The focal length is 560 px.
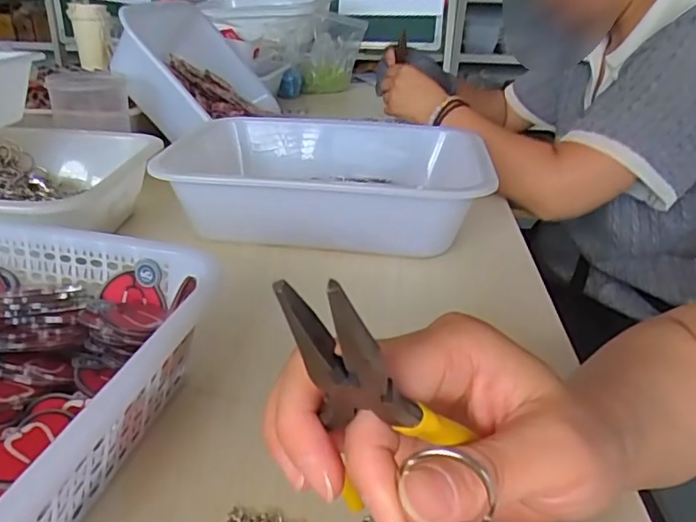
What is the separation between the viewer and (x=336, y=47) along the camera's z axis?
1.340m

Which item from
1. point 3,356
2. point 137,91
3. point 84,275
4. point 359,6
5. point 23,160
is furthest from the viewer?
point 359,6

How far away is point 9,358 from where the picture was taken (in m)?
0.311

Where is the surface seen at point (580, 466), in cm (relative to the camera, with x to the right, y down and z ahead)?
(6.3, 5.6, 16.0)

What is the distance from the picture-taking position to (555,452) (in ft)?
0.517

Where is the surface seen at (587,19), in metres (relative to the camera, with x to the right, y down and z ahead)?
(0.446, -0.453, 1.095)

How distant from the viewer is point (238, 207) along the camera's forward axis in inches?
20.60

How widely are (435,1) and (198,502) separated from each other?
1655mm

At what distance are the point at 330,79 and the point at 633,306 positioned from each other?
82.9 cm

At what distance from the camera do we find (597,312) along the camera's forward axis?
84.3 cm

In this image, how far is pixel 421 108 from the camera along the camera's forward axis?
2.774 ft

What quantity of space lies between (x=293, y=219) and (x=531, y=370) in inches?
14.75

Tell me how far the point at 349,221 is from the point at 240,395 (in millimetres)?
214

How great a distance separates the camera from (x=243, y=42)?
107.1 centimetres

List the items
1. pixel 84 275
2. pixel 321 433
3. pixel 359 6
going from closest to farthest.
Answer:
pixel 321 433 → pixel 84 275 → pixel 359 6

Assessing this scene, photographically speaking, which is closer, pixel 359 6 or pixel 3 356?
pixel 3 356

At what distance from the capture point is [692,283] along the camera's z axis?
2.727ft

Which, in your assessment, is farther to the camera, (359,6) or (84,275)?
(359,6)

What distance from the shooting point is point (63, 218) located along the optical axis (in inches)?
17.54

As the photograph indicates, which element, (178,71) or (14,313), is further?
(178,71)

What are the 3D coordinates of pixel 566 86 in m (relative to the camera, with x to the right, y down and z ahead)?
(0.347, -0.280, 0.932)

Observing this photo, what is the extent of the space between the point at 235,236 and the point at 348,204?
0.125 m

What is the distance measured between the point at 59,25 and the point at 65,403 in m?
1.978
